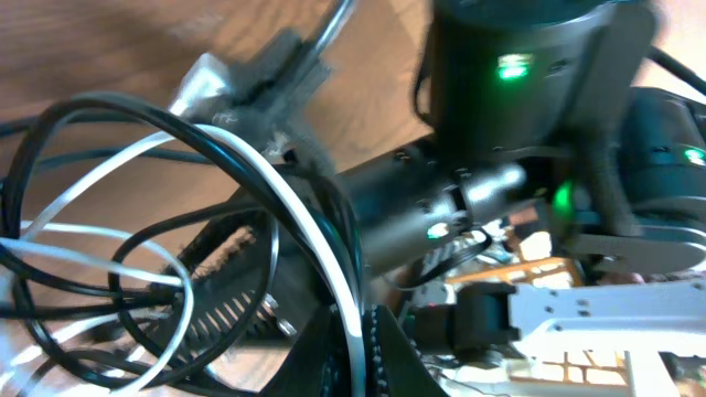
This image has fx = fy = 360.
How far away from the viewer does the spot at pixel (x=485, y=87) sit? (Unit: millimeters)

About 115 mm

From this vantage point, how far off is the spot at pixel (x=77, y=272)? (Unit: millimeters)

About 262 mm

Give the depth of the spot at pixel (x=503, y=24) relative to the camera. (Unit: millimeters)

About 102 mm

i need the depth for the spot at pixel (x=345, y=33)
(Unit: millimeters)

About 624 mm

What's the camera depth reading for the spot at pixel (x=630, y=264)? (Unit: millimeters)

About 154 mm

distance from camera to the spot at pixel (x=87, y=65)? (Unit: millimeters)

About 311 mm

